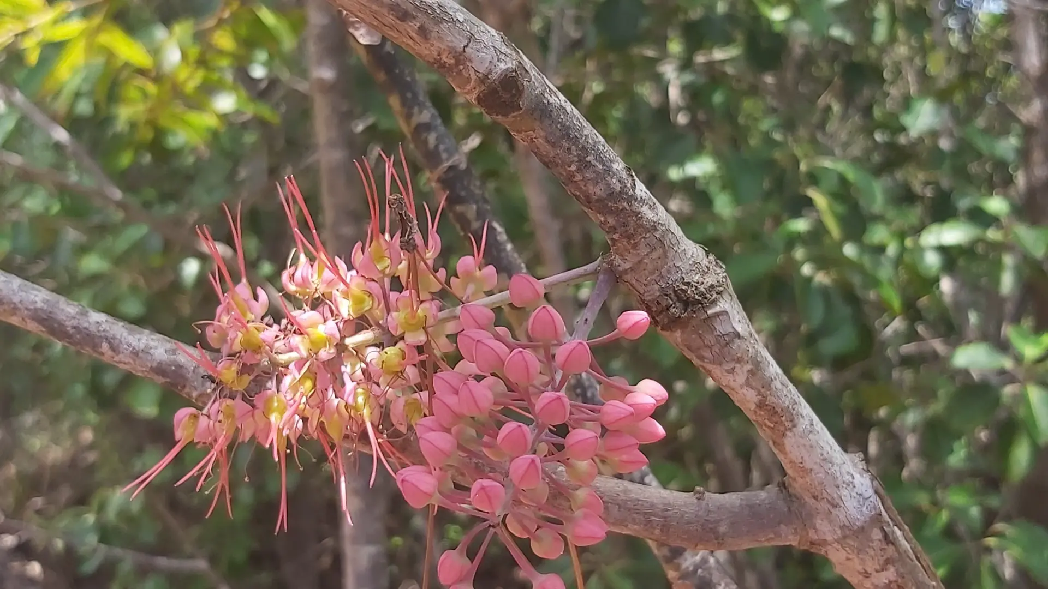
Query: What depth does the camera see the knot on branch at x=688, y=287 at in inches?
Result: 10.5in
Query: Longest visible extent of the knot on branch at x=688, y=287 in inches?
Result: 0.9in
